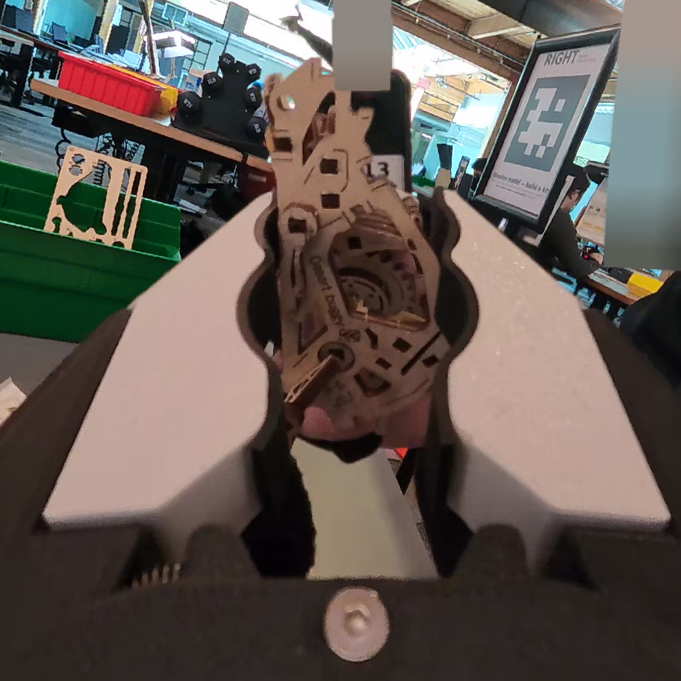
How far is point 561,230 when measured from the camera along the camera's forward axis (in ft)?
7.756

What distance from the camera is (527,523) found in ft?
0.222

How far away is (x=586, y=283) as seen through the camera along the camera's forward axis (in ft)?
7.748

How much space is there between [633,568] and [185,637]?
0.045 metres

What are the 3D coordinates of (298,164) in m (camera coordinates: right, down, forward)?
(-0.009, -0.039, 0.112)

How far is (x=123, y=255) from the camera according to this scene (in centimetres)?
46.8

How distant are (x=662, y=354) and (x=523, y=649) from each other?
420mm

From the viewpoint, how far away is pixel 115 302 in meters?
0.493

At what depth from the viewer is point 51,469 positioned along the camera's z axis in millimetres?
72

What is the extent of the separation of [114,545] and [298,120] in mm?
84

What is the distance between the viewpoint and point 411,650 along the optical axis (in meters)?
0.053

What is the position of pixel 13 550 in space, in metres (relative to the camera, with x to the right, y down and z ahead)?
(-0.035, 0.021, 0.065)

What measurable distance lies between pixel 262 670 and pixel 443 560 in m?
0.390

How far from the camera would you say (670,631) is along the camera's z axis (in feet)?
0.186

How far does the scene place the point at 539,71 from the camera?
0.847m

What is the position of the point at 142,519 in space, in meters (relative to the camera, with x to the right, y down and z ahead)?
(-0.022, 0.019, 0.067)
